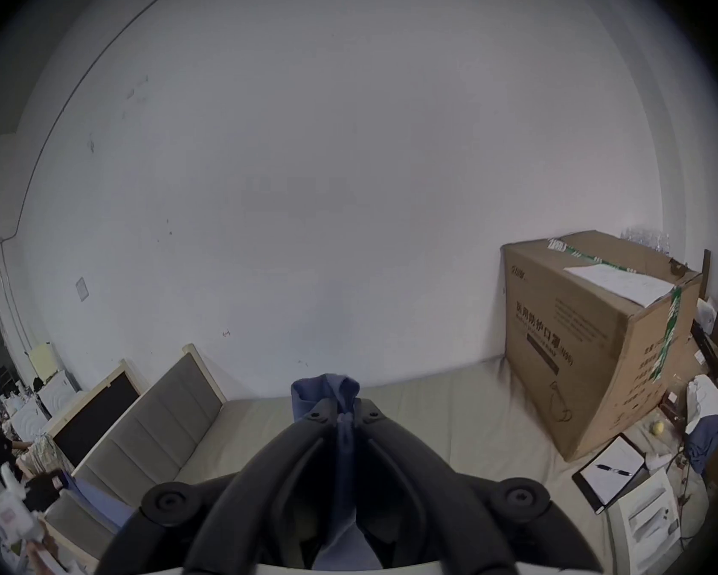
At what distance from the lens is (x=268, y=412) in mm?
1001

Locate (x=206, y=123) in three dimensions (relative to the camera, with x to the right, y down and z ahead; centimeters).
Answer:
(-60.2, -68.2, 71.3)

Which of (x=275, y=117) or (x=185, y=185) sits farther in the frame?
(x=185, y=185)

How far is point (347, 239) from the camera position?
0.858 meters

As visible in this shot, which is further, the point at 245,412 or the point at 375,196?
the point at 245,412

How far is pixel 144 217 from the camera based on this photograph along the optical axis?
85.0cm

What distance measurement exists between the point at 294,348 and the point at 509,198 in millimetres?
1069

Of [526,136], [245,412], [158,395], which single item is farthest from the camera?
[245,412]

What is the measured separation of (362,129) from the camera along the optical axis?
72.7cm

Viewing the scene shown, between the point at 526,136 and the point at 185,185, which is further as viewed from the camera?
the point at 185,185

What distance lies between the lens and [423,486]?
0.050m

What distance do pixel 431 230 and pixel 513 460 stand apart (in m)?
0.806

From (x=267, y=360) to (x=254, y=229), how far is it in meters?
0.600

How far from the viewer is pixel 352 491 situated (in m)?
0.077

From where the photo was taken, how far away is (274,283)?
92.6cm

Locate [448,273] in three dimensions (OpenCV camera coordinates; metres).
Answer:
(0.337, -0.055, 0.877)

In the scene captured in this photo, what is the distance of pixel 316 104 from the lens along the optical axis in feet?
2.289

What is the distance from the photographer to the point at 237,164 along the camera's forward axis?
0.776 metres

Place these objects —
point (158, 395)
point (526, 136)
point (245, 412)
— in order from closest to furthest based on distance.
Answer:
point (526, 136)
point (158, 395)
point (245, 412)

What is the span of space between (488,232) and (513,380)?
58.5 centimetres

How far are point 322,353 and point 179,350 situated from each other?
0.849 meters

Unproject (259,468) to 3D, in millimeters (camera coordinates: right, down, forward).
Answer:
(-29, 53, 54)

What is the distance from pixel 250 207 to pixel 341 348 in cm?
68.1
